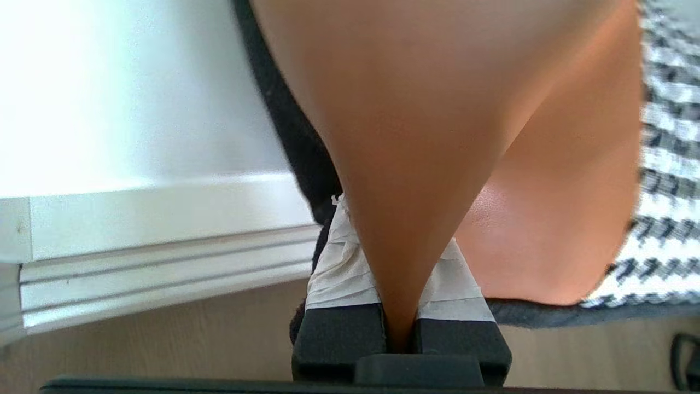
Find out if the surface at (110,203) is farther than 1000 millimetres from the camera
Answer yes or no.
No.
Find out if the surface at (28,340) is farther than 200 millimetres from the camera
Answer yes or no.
Yes.
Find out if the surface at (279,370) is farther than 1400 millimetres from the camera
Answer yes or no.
No.
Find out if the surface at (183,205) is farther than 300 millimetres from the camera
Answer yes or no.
Yes.
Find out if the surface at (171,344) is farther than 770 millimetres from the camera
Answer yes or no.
No.
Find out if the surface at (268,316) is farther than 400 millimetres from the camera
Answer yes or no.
Yes.
